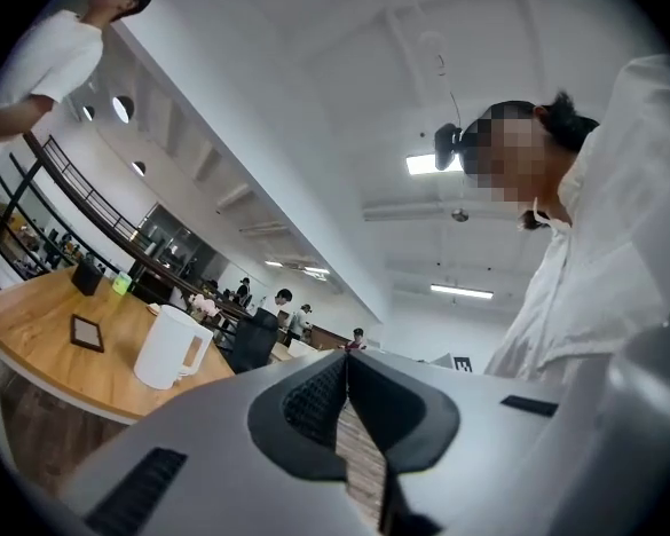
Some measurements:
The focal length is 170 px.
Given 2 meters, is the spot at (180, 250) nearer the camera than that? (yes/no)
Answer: No.
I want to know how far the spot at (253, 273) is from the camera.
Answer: ~727.0 centimeters.
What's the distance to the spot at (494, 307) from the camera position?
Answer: ~327.8 centimeters.
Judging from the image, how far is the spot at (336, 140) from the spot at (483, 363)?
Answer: ~531.1 centimeters.
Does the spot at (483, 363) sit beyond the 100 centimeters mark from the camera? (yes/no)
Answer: Yes.
